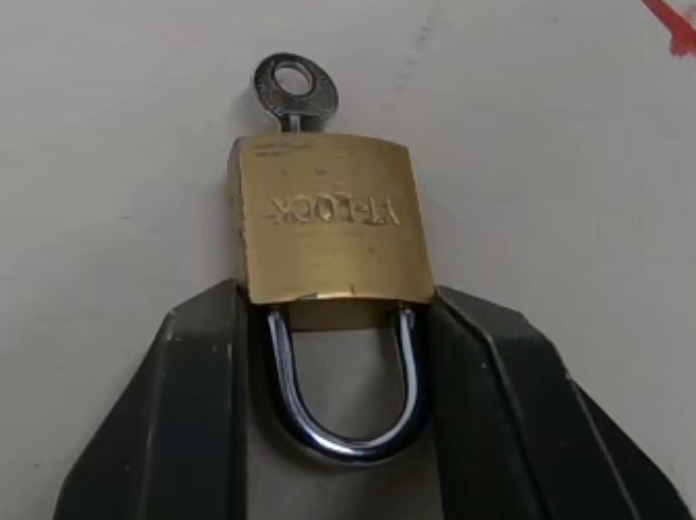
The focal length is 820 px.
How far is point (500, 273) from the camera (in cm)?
10.5
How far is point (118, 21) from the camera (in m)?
0.11
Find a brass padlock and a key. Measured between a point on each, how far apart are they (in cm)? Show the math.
Brass padlock: pixel (331, 221), depth ≈ 9.3 cm
Key: pixel (290, 91), depth ≈ 11.0 cm
Gap across the image ≈ 1.9 cm
Depth gap = 11.0 - 9.3 = 1.7 cm
Total distance = sqrt(gap across the image^2 + depth gap^2) = sqrt(1.9^2 + 1.7^2) = 2.5 cm
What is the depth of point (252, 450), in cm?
9.1
